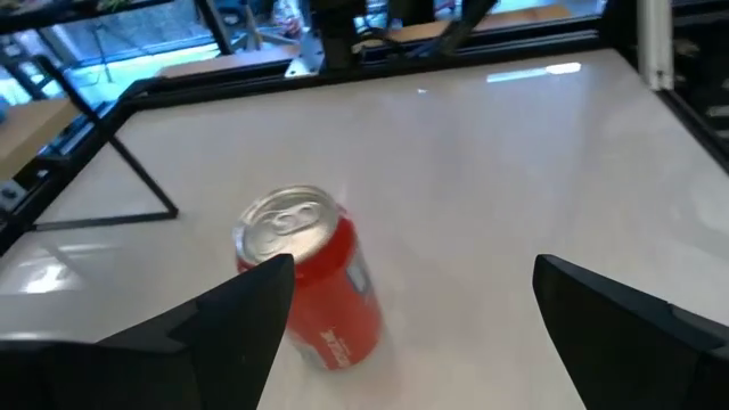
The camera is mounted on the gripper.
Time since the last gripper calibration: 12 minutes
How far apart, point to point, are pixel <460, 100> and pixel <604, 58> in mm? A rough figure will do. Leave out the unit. 193
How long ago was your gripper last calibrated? 12 minutes ago
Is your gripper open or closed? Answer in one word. Open
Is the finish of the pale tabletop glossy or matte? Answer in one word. Glossy
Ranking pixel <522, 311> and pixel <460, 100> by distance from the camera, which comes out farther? pixel <460, 100>
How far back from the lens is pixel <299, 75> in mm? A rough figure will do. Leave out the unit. 535
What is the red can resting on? A shiny white surface
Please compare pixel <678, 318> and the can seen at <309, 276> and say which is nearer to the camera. pixel <678, 318>
